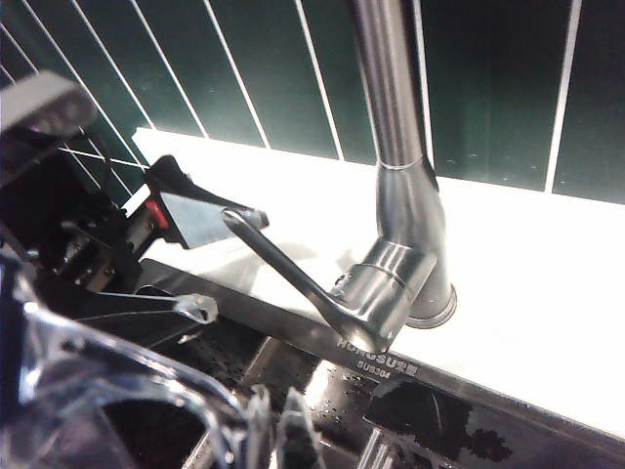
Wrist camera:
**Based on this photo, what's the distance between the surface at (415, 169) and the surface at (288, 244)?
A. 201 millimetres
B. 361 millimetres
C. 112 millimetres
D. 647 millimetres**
A

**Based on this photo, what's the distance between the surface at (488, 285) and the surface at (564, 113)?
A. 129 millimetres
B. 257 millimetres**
A

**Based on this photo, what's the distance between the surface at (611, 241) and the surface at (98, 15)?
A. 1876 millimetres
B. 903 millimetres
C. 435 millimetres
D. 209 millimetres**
C

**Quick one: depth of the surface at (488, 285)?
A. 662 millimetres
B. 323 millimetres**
B

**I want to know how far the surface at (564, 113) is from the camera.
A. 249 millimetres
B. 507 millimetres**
A

